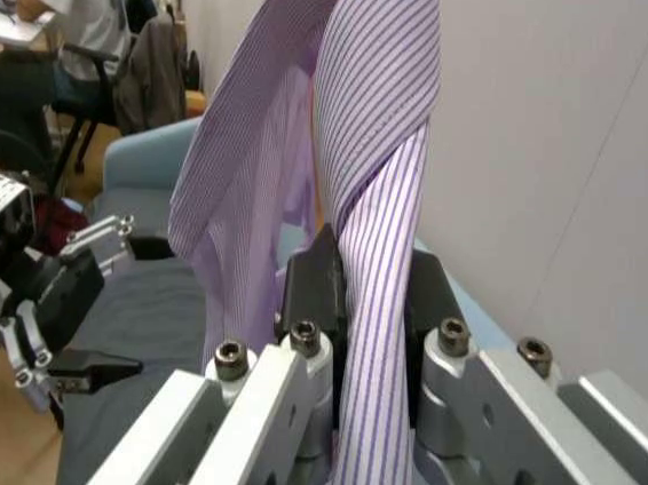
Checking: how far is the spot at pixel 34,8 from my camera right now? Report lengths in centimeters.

approx. 148.5 centimeters

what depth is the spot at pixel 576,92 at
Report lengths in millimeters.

approx. 595 millimeters

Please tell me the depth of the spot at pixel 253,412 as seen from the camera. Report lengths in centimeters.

approx. 6.8 centimeters

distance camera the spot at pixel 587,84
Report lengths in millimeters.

approx. 581 millimeters

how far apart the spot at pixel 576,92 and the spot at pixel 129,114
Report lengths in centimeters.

approx. 168.2 centimeters

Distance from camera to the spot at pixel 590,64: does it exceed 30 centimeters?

yes

